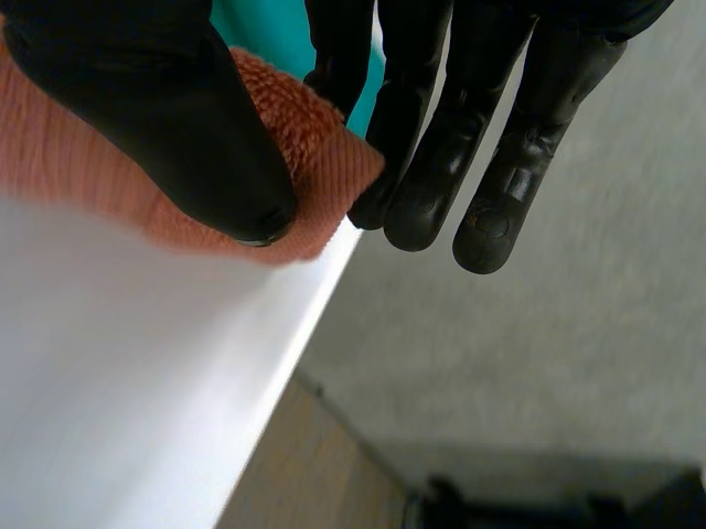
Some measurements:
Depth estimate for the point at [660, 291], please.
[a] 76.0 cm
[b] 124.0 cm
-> a
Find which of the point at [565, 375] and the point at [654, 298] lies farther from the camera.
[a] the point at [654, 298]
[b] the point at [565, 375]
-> b
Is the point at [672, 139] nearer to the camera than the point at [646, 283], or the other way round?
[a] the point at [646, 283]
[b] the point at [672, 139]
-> b
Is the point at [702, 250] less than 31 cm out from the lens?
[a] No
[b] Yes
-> a
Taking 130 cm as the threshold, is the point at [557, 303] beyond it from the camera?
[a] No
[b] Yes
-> a
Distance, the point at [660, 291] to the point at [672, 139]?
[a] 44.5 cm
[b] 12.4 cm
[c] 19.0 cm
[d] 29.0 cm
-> d
